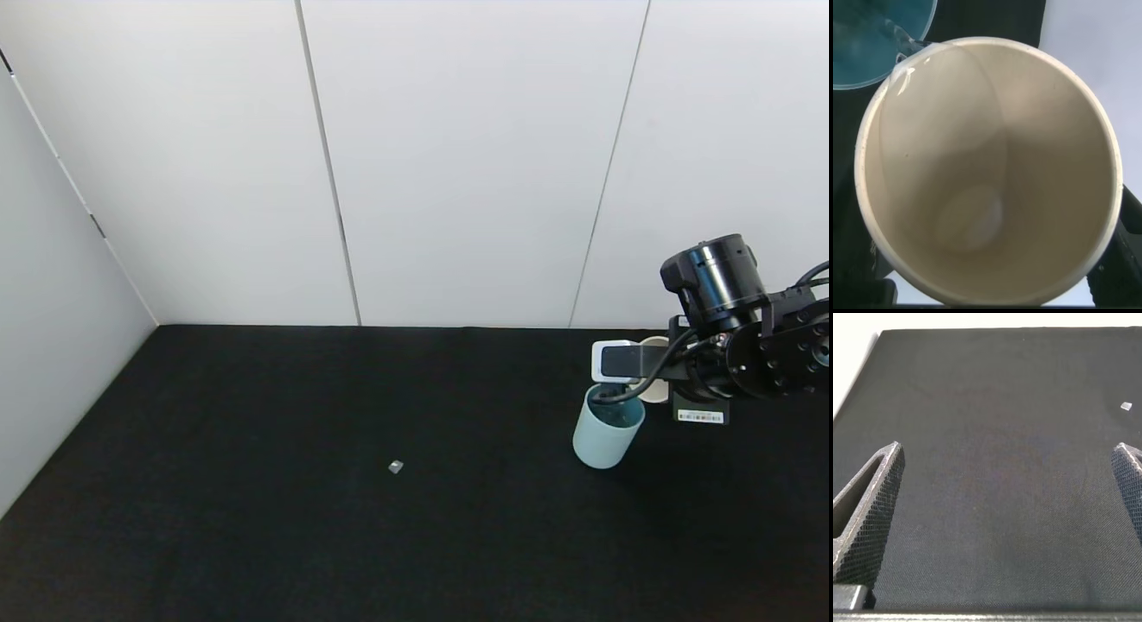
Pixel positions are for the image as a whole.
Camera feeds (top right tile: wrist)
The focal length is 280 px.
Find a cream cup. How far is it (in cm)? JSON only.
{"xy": [988, 163], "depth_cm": 12.4}
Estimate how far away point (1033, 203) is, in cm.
11.2
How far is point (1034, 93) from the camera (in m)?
0.10
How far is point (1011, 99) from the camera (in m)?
0.10
